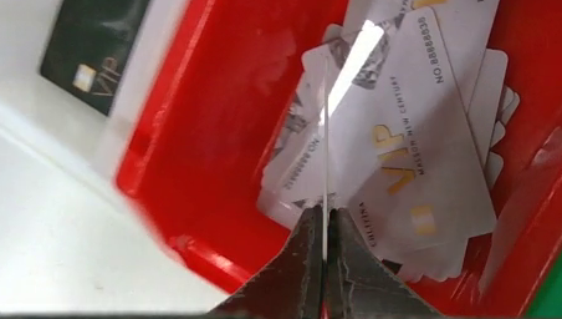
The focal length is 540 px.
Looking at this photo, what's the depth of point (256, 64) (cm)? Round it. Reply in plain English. Point (256, 64) is at a depth of 19 centimetres.
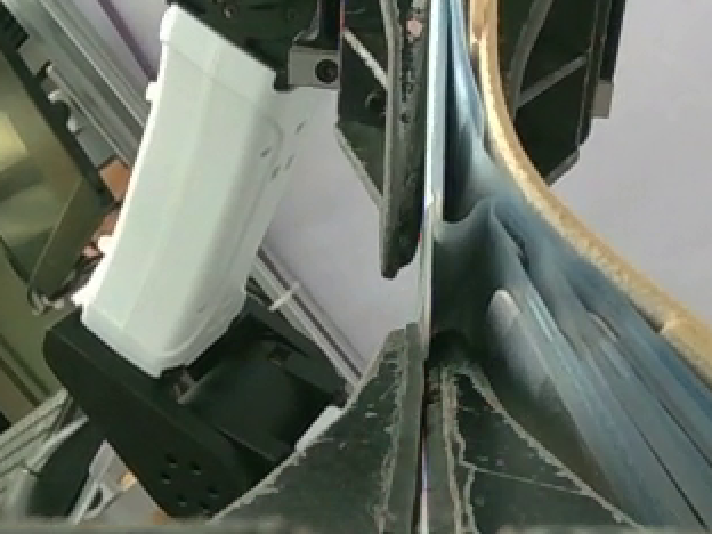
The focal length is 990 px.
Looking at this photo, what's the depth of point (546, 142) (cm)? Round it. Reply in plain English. Point (546, 142) is at a depth of 22 centimetres.
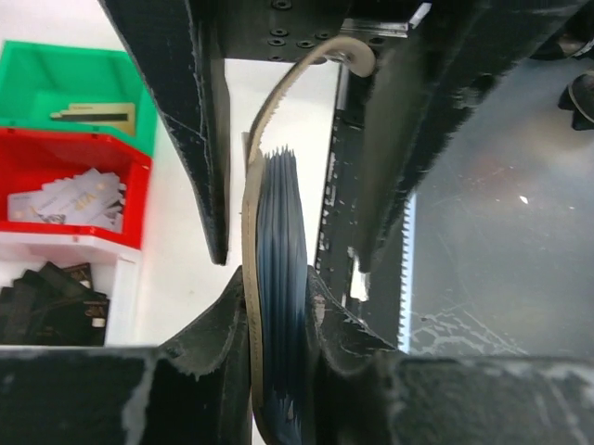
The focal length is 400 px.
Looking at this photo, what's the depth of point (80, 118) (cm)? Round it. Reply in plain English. Point (80, 118) is at a depth of 52 centimetres.
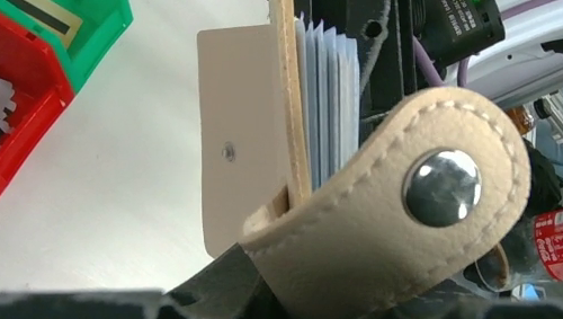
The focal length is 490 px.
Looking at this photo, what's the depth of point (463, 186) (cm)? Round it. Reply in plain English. Point (463, 186) is at a depth of 7 centimetres.
